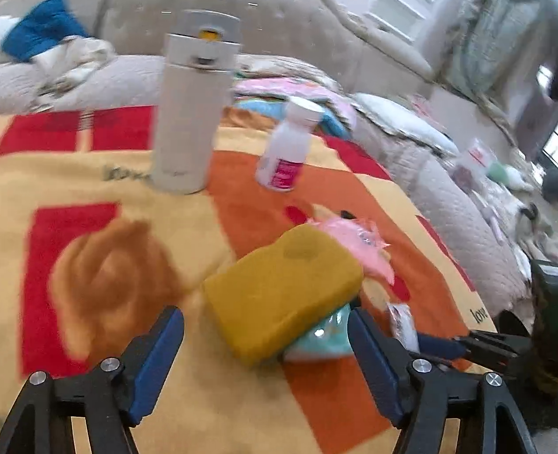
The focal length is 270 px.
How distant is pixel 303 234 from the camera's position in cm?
19.5

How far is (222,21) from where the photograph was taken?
15.8cm

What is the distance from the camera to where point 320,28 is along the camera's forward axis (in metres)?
1.198

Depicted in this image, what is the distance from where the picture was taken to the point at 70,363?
113 millimetres

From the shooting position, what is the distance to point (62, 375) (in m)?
0.105

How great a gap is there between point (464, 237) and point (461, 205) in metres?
0.158

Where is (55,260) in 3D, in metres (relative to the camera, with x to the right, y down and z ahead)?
(-0.168, 0.022, 0.153)

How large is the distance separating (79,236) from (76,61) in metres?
1.050

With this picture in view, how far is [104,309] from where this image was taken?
0.148 metres

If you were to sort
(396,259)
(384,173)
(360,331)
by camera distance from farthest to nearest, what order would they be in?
(384,173) → (396,259) → (360,331)

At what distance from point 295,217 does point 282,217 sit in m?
0.016

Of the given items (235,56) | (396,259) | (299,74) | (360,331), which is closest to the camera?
(360,331)

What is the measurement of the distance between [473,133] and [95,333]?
2016 mm

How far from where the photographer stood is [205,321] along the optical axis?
17.3cm

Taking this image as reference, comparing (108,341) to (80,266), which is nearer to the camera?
(108,341)

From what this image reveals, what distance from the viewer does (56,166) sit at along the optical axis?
0.210m

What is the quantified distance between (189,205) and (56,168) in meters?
0.156

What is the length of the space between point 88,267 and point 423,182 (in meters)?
1.217

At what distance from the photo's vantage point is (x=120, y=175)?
0.236 metres

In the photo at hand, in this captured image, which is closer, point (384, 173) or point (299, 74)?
point (384, 173)

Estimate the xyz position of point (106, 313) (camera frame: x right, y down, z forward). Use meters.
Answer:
(-0.114, 0.056, 0.147)

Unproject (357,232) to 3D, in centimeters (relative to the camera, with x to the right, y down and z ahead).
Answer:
(7.2, 0.4, 24.5)

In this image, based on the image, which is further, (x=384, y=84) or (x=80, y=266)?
(x=384, y=84)
